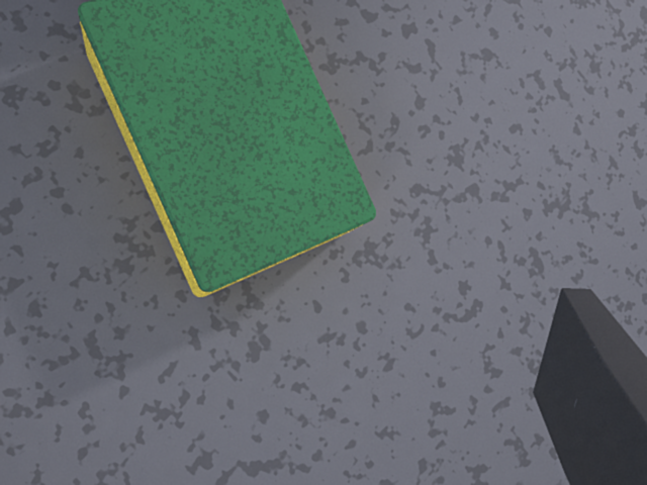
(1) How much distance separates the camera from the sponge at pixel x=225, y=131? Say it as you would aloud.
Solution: one hundred ninety-two millimetres
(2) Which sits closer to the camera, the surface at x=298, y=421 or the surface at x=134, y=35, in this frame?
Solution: the surface at x=134, y=35
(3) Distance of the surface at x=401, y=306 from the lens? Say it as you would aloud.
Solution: two hundred thirty-five millimetres
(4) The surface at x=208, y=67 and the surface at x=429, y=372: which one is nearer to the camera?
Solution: the surface at x=208, y=67
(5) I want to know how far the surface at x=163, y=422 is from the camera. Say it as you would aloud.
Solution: two hundred six millimetres
